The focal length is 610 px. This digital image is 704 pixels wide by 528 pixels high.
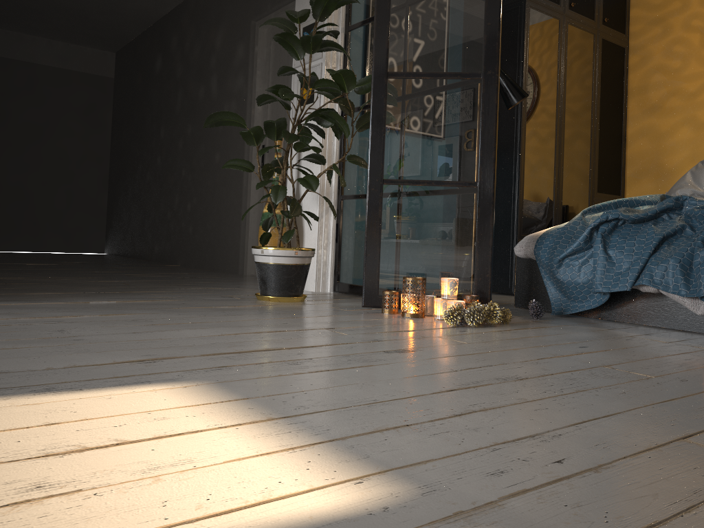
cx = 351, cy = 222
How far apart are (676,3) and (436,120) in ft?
10.6

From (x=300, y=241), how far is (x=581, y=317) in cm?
189

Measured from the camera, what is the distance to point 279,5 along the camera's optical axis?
202 inches

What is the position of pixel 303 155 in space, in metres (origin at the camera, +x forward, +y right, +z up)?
(4.23, -0.34, 0.47)

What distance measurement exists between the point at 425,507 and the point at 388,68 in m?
2.62

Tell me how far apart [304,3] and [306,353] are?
10.4 ft

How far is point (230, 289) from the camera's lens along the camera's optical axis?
155 inches

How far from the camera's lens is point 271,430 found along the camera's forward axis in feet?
3.60

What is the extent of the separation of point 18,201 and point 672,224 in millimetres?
8171

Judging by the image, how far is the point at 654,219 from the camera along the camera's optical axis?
119 inches

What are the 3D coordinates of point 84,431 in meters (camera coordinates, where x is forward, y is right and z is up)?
(1.05, -0.46, -0.36)

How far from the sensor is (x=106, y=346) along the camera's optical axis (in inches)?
71.9

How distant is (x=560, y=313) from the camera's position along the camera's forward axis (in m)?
3.17

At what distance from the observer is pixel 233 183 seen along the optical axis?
5.65m

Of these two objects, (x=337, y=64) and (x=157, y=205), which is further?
(x=157, y=205)

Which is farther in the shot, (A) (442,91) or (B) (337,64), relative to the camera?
(B) (337,64)

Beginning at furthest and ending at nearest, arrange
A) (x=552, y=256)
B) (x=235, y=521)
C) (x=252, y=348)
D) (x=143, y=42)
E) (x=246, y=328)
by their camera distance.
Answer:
(x=143, y=42) > (x=552, y=256) > (x=246, y=328) > (x=252, y=348) > (x=235, y=521)

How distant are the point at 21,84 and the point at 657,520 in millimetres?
9307

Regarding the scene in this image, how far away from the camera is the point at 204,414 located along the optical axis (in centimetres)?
118

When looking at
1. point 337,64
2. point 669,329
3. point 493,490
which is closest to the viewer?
point 493,490

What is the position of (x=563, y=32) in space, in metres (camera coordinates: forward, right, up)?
(4.71, 1.64, 1.47)

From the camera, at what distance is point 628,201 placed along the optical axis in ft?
10.9

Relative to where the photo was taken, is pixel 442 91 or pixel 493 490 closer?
pixel 493 490
